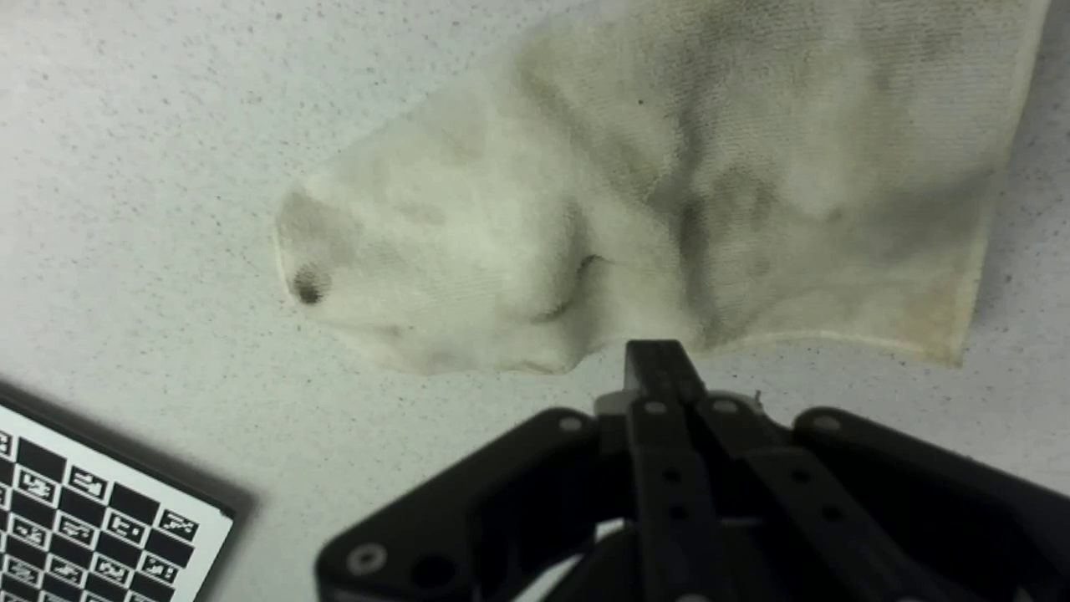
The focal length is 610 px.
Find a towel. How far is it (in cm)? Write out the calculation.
Location: (700, 174)
Endpoints: (292, 186), (999, 186)
Size in the image = 999 - 292 = 707 px
Real size ~ 29.4 cm
Distance from the camera = focal length * real size / size in the image = 610 * 29.4 / 707 = 25.4 cm
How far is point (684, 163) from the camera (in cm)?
25.0
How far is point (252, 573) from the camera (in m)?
0.455
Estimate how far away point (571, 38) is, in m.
0.228
